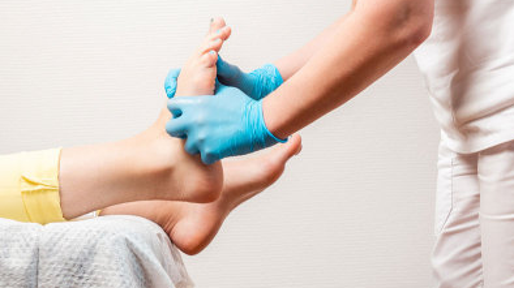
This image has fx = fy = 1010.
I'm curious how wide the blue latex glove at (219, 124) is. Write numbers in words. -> Twelve centimetres
